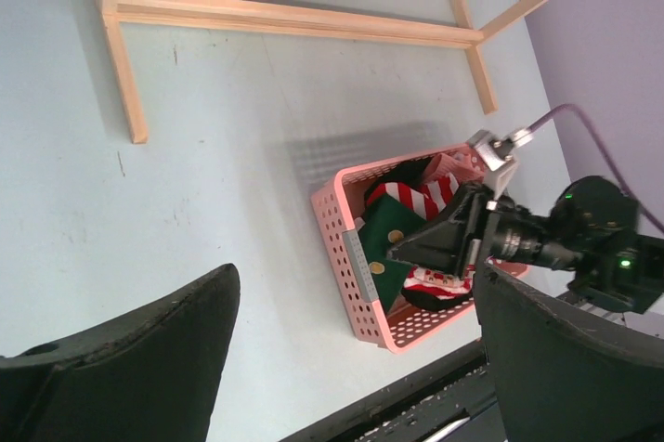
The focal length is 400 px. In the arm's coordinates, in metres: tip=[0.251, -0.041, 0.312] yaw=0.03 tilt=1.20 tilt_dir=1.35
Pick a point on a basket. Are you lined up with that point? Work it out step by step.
Basket: pixel (361, 302)
Going straight down, the gripper lands at: (192, 305)
Gap right in the image ≈ 0.174 m
Gap up in the image ≈ 0.007 m
Image right, in the arm's axes = (cos(yaw), sin(yaw)) = (cos(0.03), sin(0.03)) = (1.000, 0.030)
Image up, in the arm's axes = (-sin(yaw), cos(yaw)) = (-0.030, 1.000)
Move = gap right × image right + gap up × image up = 0.174 × (1.000, 0.030) + 0.007 × (-0.030, 1.000) = (0.174, 0.012) m
New position = tip + move = (0.251, -0.041) + (0.174, 0.012) = (0.425, -0.029) m
Length of the move = √(0.174² + 0.012²) = 0.174 m
Lined up (within 0.02 m)? 0.174 ≥ 0.02, so no
